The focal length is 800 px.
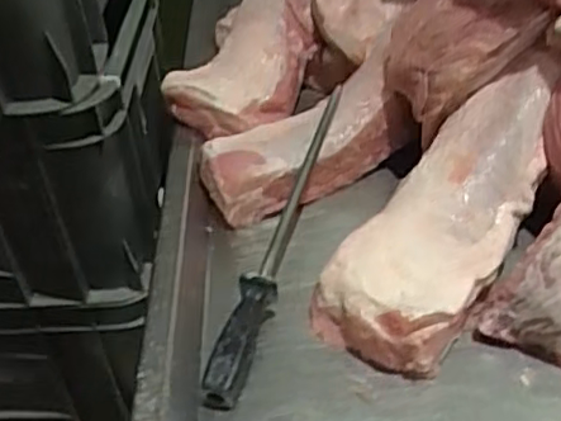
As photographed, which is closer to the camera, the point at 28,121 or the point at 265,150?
the point at 28,121

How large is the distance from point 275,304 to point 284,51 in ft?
1.323

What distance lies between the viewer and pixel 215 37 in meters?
1.170

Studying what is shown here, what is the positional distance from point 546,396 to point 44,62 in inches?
19.78

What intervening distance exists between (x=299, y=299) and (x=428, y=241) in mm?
141

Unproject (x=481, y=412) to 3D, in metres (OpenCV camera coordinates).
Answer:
(0.163, 0.164, 0.648)

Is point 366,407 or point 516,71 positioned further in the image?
point 516,71

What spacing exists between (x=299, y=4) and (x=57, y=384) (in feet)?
2.007

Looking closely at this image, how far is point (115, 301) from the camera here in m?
0.878

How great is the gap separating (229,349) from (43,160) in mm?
264

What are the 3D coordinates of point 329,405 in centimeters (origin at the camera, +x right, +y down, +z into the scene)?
(4.1, 16.0, 65.7)

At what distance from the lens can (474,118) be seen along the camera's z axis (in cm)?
81.1

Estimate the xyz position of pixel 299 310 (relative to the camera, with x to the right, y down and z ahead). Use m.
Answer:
(0.018, 0.095, 0.759)

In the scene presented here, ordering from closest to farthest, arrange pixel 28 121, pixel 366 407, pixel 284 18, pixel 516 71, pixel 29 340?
pixel 366 407 → pixel 28 121 → pixel 516 71 → pixel 29 340 → pixel 284 18

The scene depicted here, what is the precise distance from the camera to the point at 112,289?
0.868 metres

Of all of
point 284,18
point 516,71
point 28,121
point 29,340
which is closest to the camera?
point 28,121

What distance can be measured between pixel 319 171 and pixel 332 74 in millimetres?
292

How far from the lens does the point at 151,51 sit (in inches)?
40.22

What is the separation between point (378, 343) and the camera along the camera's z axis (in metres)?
0.669

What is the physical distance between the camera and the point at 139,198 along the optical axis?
883 millimetres

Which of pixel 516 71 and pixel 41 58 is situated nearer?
pixel 41 58

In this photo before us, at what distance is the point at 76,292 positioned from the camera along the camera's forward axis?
0.868 m

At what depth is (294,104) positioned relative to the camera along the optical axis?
1.028m
